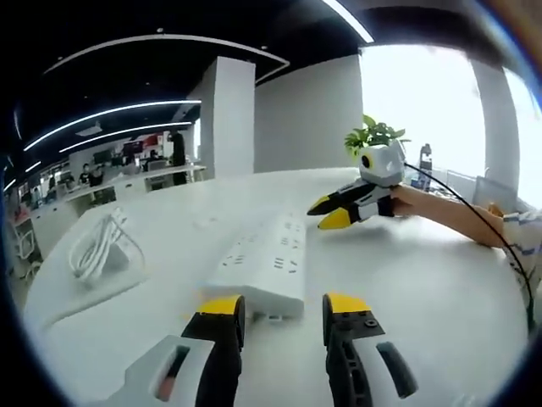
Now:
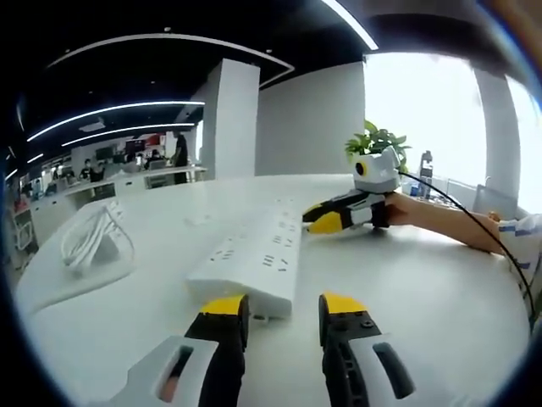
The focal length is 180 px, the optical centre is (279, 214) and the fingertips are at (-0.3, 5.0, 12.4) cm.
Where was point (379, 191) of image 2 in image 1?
[385, 184]
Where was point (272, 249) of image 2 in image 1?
[281, 251]
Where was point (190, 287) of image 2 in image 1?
[203, 294]
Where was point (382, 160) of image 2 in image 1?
[388, 153]
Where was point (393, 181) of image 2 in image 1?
[398, 175]
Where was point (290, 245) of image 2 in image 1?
[298, 246]
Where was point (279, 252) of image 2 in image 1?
[287, 254]
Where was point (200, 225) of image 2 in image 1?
[206, 227]
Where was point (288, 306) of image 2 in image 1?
[300, 306]
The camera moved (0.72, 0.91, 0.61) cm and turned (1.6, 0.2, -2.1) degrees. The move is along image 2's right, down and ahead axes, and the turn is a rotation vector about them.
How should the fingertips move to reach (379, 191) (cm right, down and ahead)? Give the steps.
In image 1: (385, 184)
Lens distortion: too large to triangulate
Estimated depth ≈ 25.6 cm
Right of the camera ≈ 16.3 cm
Down from the camera ≈ -3.8 cm
From the fingertips = (right, down, depth) - fingertips = (16.3, -3.8, 25.6) - (-0.3, 5.0, 12.4) = (16.6, -8.8, 13.2) cm
Is that point where the fingertips would close? no
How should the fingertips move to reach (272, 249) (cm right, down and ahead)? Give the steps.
In image 1: (281, 251)
Lens distortion: small
With the camera's turn undone = (281, 251) rotated by (-1.6, -0.2, 2.1) degrees = (279, 256)
Parallax in x = 279 - 272 = 7 px, too small to triangulate
Estimated depth ≈ 17.6 cm
Right of the camera = (x - centre x) × depth / focal length = (272 - 279) × 17.6 / 180 = -0.7 cm
Down from the camera = (y - centre y) × depth / focal length = (249 - 214) × 17.6 / 180 = 3.4 cm
From the fingertips = (right, down, depth) - fingertips = (-0.7, 3.4, 17.6) - (-0.3, 5.0, 12.4) = (-0.4, -1.6, 5.2) cm
Is that point where the fingertips would close? no
